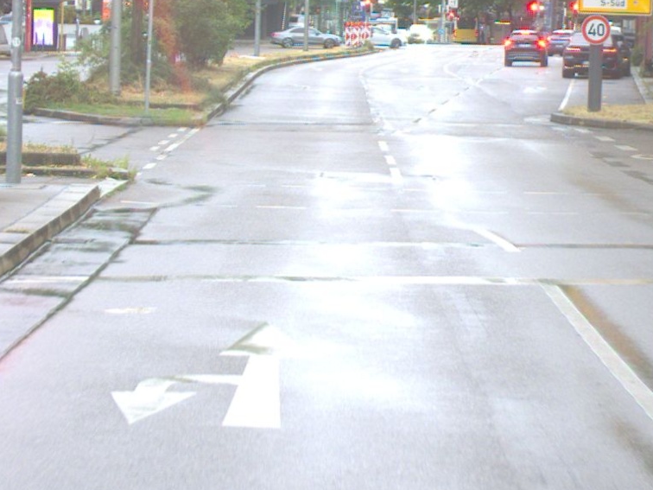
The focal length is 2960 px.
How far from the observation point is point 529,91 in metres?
59.7

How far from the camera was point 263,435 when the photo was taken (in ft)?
40.3

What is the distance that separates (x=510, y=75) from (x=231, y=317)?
42.5m

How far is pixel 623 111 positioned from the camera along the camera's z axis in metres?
57.6

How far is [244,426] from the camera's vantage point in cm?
1276

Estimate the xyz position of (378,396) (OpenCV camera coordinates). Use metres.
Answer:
(0.25, 0.71, 14.10)

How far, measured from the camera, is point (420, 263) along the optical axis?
22.1 meters

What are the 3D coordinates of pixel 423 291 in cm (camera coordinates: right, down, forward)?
(65, 31, 1966)

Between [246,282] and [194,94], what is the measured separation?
40.0 m

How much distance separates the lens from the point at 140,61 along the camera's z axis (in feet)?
205

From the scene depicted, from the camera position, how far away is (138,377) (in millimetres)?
14499

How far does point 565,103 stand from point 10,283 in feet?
131

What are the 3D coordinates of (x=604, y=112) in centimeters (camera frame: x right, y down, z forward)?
(541, -256, 5760)

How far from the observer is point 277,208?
2879 centimetres

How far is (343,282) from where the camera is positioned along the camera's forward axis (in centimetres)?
2071
